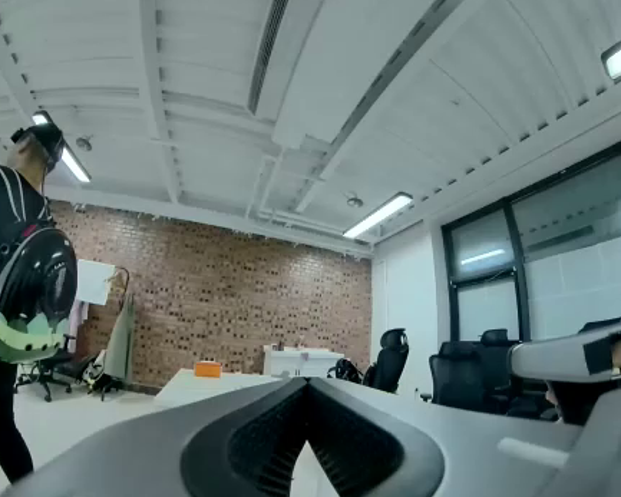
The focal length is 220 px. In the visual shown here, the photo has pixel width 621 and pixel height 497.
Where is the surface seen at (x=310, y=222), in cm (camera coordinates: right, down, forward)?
(0.1, -38.1, 316.9)

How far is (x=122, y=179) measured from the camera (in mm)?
2544

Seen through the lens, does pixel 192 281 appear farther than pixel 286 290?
No

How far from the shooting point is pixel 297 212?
3.095 meters

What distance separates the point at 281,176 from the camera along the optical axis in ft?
8.777

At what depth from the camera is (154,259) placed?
2538 millimetres

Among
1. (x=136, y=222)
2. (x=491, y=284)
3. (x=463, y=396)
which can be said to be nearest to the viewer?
(x=463, y=396)

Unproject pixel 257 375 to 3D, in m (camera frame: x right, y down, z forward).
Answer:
(-0.342, 0.820, 1.216)

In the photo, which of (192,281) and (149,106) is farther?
(192,281)

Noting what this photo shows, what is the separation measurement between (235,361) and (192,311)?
889 millimetres

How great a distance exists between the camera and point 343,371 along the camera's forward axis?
1.580 metres

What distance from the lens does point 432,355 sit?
1714 mm

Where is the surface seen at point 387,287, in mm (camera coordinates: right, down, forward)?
(1260, 610, 3356)

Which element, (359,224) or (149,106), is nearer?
(149,106)

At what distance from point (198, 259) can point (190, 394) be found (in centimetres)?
238.3

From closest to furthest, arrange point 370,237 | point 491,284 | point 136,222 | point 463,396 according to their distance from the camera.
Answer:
1. point 463,396
2. point 491,284
3. point 136,222
4. point 370,237

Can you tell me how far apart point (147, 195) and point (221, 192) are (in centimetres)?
115.4

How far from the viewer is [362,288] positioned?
12.004ft

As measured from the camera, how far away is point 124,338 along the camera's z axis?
1.786m

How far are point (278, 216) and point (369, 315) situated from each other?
7.331 ft

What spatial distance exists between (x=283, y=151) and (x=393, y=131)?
3.471 ft

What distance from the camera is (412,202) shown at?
293.9 centimetres

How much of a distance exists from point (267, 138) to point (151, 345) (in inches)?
112.24
